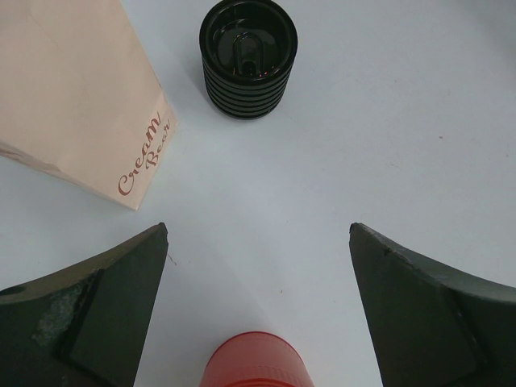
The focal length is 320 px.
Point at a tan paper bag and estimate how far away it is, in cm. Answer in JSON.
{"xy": [89, 118], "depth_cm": 20.6}
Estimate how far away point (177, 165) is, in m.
0.348
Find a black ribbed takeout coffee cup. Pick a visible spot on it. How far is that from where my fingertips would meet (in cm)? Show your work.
Where the fingertips would meet: pixel (256, 233), depth ~ 14.9 cm
Black ribbed takeout coffee cup: pixel (247, 38), depth ~ 29.9 cm
Forward = object depth - fingertip depth = 29.9 - 14.9 = 15.0 cm
Right of the fingertips ~ -1.0 cm
Down from the fingertips ~ -16.8 cm
Distance = sqrt(forward**2 + right**2 + down**2) = sqrt(15.0**2 + (-1.0)**2 + (-16.8)**2) = 22.5 cm
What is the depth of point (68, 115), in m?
0.187
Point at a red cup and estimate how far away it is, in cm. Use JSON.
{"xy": [253, 359], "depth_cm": 23.3}
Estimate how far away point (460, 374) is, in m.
0.071
